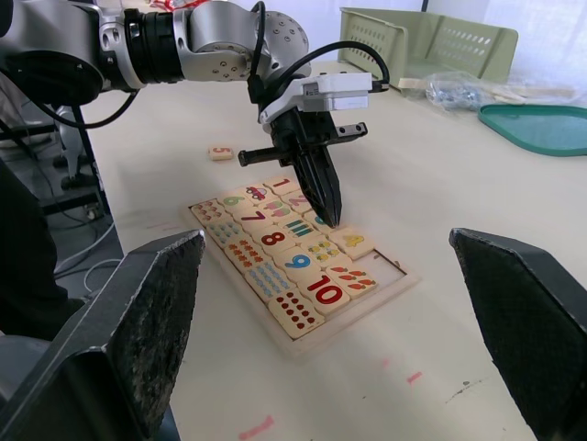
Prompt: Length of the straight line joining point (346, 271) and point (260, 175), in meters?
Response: 0.175

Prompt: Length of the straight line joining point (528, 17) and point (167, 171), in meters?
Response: 0.801

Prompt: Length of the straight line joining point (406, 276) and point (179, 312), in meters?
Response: 0.239

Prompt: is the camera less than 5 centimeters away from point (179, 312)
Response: no

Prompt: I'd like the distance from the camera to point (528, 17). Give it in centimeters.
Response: 73.1

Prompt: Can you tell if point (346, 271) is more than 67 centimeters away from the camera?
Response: no

